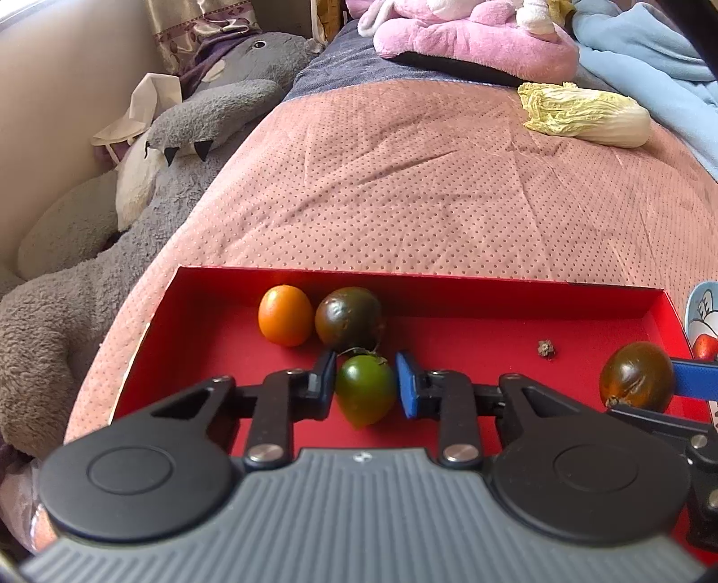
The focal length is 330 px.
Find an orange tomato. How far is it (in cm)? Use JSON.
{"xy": [284, 315], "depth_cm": 16.5}
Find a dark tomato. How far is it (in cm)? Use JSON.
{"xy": [349, 317], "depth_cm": 15.8}
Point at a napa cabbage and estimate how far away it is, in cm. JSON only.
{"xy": [583, 114], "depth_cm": 32.0}
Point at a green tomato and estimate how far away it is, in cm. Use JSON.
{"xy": [365, 390], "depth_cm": 13.3}
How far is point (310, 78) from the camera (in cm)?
53.0
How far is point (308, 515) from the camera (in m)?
0.042
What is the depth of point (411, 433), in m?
0.151
